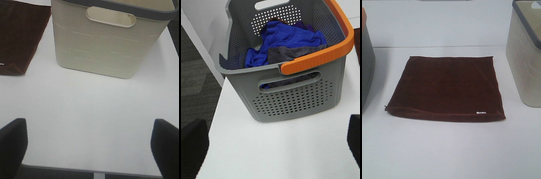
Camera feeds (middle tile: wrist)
| the grey cloth at (294,53) lateral offset from jaws | right by 0.056 metres |
| distance from camera to the grey cloth at (294,53) | 0.524 metres |
